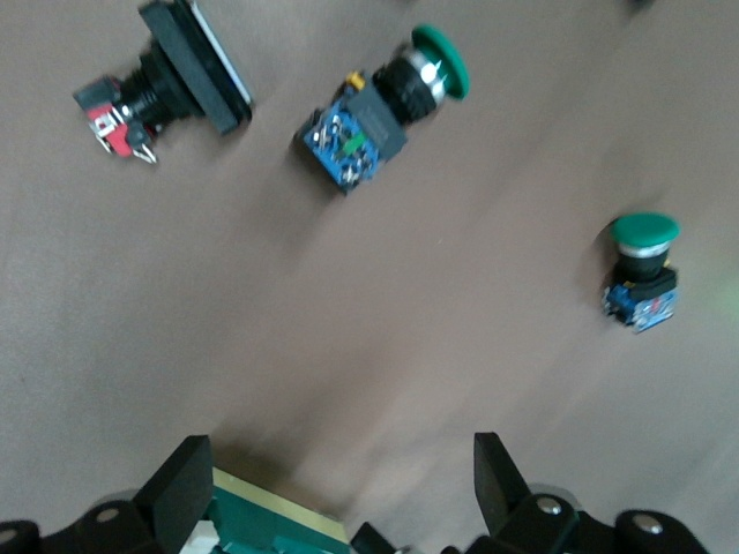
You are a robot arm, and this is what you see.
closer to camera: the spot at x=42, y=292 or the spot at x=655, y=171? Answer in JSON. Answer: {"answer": "spot at x=42, y=292"}
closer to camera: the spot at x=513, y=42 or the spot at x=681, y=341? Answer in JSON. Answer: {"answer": "spot at x=513, y=42"}
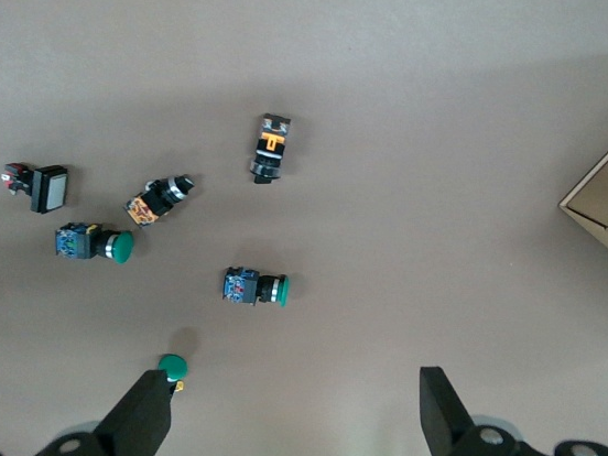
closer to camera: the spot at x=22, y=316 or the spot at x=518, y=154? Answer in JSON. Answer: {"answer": "spot at x=518, y=154"}
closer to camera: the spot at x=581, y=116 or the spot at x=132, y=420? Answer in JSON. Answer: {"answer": "spot at x=132, y=420"}
